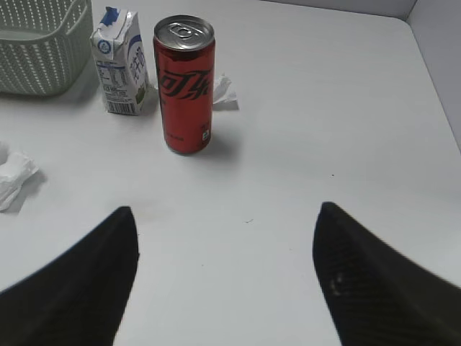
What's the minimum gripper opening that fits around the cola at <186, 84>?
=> 5.4 centimeters
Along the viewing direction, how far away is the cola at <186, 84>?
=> 32.8 centimeters
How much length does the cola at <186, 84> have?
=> 15.0 centimeters
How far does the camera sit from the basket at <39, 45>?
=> 36.8 centimeters
